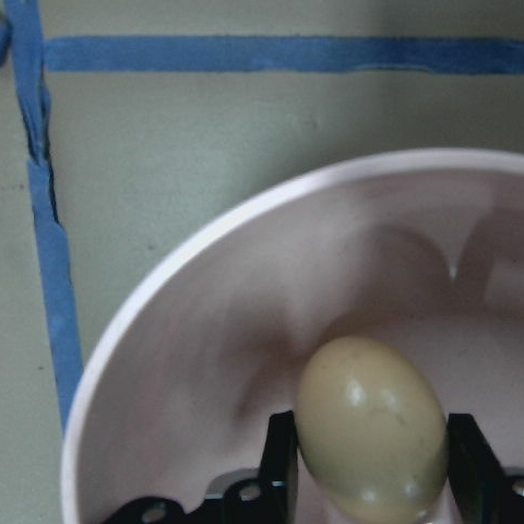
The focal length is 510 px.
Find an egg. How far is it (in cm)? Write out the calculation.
Location: (368, 412)
Endpoints: (297, 430), (445, 430)
Size in the image = 445 − 297 = 148 px
Actual size ≈ 4.1 cm
Depth = focal length × actual size ÷ size in the image = 510 × 4.1 ÷ 148 = 14.1 cm
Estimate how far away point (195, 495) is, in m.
0.144
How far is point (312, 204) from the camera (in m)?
0.142
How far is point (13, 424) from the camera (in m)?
0.176
